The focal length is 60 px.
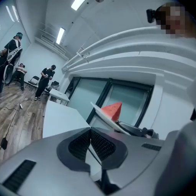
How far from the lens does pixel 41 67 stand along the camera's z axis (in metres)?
2.219

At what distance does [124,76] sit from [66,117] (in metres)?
1.210

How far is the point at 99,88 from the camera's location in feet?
5.135

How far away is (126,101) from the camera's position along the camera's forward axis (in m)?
1.054

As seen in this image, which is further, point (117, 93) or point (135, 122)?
point (117, 93)

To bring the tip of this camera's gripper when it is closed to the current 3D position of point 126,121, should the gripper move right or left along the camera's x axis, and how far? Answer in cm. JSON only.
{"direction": "right", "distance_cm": 50.8}

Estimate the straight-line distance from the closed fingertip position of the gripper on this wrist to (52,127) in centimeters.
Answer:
52.0

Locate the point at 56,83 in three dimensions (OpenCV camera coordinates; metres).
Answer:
(-2.429, -0.899, 2.869)

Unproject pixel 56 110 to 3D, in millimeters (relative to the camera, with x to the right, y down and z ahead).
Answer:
(-573, 177, 671)

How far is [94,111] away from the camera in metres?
1.300

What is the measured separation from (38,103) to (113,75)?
8.429ft

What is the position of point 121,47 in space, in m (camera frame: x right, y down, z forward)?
(0.380, -0.750, 0.701)

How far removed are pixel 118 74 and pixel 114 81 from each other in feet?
0.705

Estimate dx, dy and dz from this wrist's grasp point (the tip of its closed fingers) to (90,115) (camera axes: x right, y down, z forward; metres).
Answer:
(-0.170, 0.355, 1.196)

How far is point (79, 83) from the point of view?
237.9 cm

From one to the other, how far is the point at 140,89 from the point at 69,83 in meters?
3.200

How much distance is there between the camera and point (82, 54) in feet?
3.976

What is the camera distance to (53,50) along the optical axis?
2362mm

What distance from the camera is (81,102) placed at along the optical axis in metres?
1.811

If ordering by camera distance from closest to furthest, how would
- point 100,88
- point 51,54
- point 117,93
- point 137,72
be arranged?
point 137,72, point 117,93, point 100,88, point 51,54

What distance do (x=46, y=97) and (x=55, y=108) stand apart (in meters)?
2.581

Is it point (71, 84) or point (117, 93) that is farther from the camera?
point (71, 84)

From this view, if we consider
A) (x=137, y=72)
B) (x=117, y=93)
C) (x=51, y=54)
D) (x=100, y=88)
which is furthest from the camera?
(x=51, y=54)

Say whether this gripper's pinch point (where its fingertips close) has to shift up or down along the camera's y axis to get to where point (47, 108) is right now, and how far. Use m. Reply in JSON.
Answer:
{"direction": "down", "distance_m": 0.083}

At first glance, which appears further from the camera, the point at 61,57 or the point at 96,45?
the point at 61,57

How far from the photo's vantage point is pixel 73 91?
7.879 ft

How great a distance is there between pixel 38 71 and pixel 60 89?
187.3 cm
